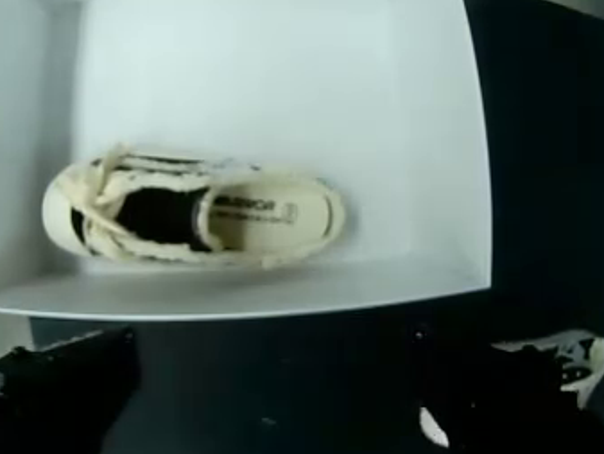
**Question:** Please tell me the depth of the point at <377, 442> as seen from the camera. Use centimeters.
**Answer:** 37.1cm.

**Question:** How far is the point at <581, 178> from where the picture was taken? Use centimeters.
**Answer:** 37.5cm.

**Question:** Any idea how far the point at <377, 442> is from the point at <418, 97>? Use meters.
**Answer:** 0.358m.

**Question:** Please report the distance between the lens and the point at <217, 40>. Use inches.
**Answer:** 12.8in.

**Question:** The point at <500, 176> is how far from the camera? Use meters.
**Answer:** 0.363m.

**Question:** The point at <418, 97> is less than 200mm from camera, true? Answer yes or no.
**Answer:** No.

